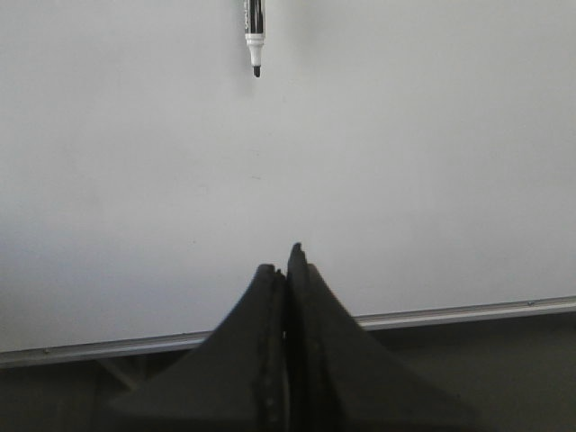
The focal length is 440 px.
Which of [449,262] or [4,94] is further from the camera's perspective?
[449,262]

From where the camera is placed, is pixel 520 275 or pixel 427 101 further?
pixel 520 275

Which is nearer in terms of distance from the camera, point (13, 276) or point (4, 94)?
point (4, 94)

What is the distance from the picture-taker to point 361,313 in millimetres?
446

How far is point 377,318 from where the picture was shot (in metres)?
0.450

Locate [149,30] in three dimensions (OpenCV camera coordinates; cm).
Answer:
(-10.6, -12.6, 33.9)

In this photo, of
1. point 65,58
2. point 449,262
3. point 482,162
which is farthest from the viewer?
point 449,262

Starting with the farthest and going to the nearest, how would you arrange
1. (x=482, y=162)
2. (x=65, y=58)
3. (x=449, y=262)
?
(x=449, y=262), (x=482, y=162), (x=65, y=58)

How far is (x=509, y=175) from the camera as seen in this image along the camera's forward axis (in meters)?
0.396

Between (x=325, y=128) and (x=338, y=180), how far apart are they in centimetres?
4.9

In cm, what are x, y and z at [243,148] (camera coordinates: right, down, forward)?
(-3.9, -4.1, 37.7)

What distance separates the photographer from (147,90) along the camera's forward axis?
13.99 inches

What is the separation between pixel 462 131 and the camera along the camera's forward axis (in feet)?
1.245

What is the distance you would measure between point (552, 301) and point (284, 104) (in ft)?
1.109

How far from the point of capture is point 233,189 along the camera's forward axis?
0.390 m

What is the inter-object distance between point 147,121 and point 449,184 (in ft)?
0.878

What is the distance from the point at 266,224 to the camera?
1.327 feet

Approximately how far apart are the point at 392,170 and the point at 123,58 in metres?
0.240

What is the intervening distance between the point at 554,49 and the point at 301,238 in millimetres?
261

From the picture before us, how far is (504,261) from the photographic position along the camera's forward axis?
1.408 feet

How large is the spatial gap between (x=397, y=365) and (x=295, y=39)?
1.025 ft

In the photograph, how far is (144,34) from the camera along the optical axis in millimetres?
340

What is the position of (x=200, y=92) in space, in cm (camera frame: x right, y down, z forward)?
(-7.2, -8.4, 35.8)
